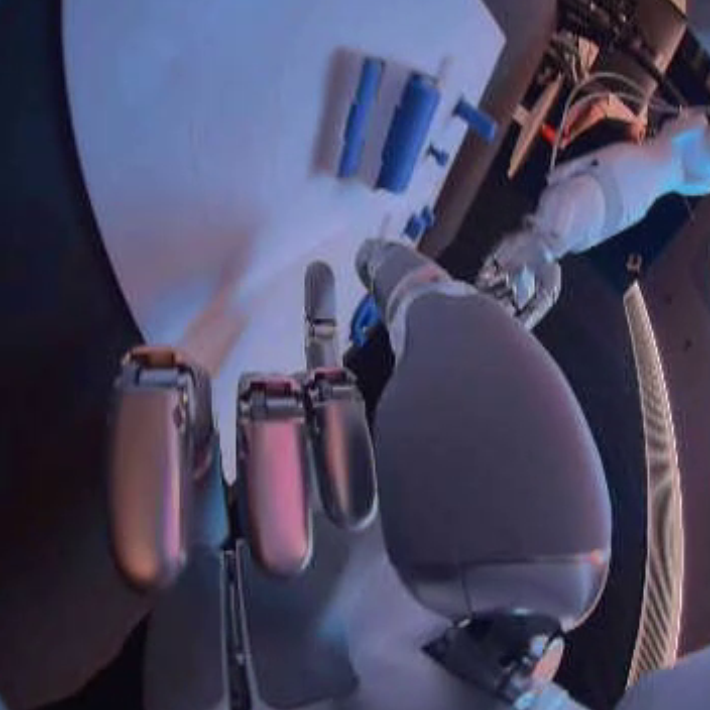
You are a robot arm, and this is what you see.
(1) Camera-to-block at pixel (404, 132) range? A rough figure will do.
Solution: 14 centimetres or so.
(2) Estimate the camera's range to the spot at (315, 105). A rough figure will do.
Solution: I'd estimate 11 centimetres.
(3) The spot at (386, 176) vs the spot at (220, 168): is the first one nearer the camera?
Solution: no
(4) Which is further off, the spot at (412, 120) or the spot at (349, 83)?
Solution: The spot at (412, 120), it's more distant.
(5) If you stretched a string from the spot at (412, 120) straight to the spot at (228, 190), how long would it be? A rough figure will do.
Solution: 10 centimetres
